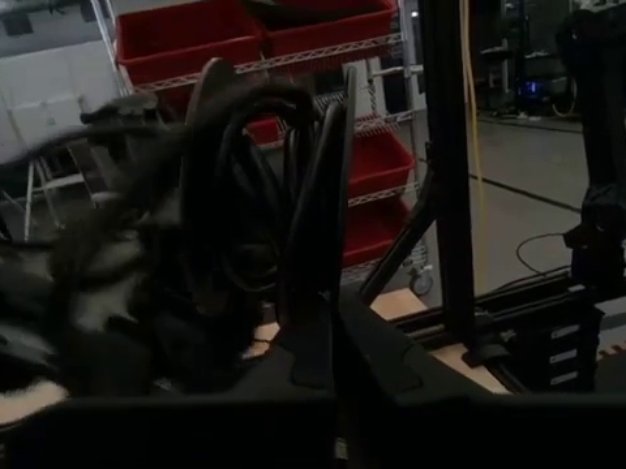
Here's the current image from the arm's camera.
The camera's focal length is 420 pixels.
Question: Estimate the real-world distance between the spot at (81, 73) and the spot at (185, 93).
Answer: 3.02 m

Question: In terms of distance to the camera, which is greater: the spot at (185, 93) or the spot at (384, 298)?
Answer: the spot at (185, 93)

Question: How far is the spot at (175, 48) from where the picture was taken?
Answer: 1.65 m

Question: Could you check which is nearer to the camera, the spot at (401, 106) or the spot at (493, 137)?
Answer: the spot at (401, 106)

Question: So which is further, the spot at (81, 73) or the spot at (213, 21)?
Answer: the spot at (81, 73)

